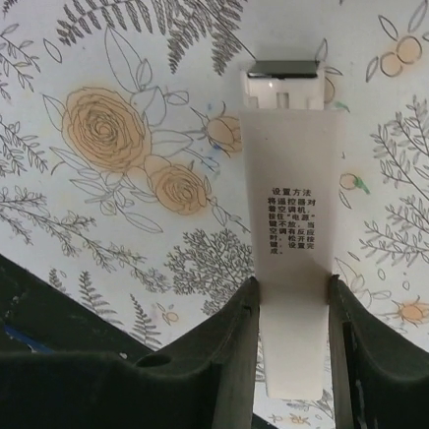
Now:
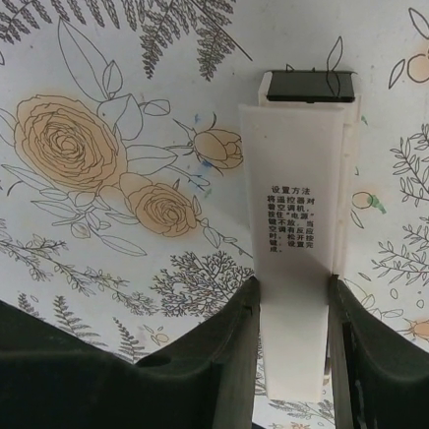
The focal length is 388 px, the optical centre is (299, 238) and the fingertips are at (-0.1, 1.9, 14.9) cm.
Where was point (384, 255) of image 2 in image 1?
[370, 235]
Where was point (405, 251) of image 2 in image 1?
[389, 231]
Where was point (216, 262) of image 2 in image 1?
[223, 239]
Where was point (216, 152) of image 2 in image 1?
[225, 136]
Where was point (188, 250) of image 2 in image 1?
[198, 227]
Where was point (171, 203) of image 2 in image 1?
[186, 183]
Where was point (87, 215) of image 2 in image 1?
[114, 194]
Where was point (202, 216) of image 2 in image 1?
[211, 195]
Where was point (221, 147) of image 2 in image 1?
[229, 132]
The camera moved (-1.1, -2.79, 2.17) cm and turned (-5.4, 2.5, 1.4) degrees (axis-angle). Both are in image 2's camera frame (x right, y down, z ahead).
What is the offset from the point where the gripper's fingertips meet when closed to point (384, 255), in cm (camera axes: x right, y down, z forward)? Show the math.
Match in image 1: (370, 235)
Lens distortion: small
With the camera's turn undone = (370, 235) rotated by (5.4, -2.5, -1.4) degrees = (352, 197)
Disparity in y = 197 − 255 = -58 px
Pixels from centre = 197 − 238 = -41 px
Depth = (focal length × move down − pixels from centre × move ahead) / disparity = (388 × (-2.79) − (-41) × 2.17) / (-58) = (-1082.52 − (-88.97)) / (-58) = -993.55 / (-58) = 17.1 cm
Right of the camera = (x − centre x) × depth / focal length = (384 − 299) × 17.1 / 388 = 3.7 cm
Down from the camera = (y − centre y) × depth / focal length = (255 − 238) × 17.1 / 388 = 0.7 cm
Offset = (right, down, depth) − fingertips = (3.7, 0.7, 17.1) − (-0.1, 1.9, 14.9) = (3.8, -1.2, 2.2) cm
Is that point where the fingertips would close? no
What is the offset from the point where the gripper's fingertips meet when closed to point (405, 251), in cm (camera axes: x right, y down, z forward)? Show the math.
Match in image 1: (389, 231)
Lens distortion: small
With the camera's turn undone = (389, 231) rotated by (5.4, -2.5, -1.4) degrees = (371, 192)
Disparity in y = 192 − 251 = -59 px
Pixels from centre = 192 − 238 = -46 px
Depth = (focal length × move down − pixels from centre × move ahead) / disparity = (388 × (-2.79) − (-46) × 2.17) / (-59) = (-1082.52 − (-99.82)) / (-59) = -982.7 / (-59) = 16.7 cm
Right of the camera = (x − centre x) × depth / focal length = (405 − 299) × 16.7 / 388 = 4.6 cm
Down from the camera = (y − centre y) × depth / focal length = (251 − 238) × 16.7 / 388 = 0.6 cm
Offset = (right, down, depth) − fingertips = (4.6, 0.6, 16.7) − (-0.1, 1.9, 14.9) = (4.7, -1.3, 1.8) cm
Is that point where the fingertips would close? no
